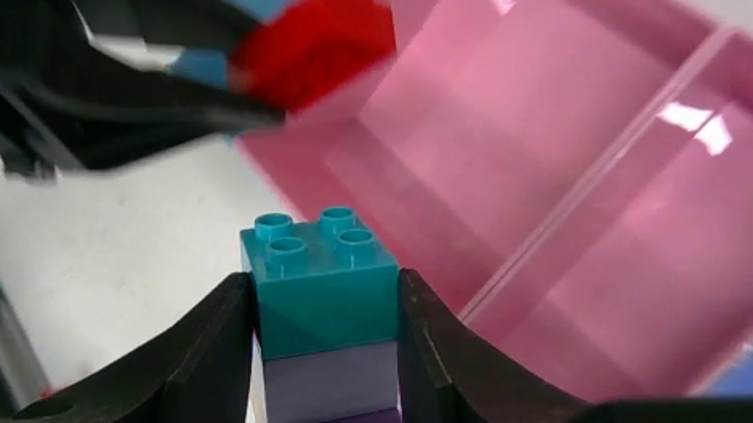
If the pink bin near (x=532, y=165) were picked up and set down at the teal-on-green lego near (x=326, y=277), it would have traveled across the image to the left.
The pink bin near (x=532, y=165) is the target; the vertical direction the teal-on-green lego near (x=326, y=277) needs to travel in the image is up.
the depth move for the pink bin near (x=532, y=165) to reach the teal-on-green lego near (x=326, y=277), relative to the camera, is closer
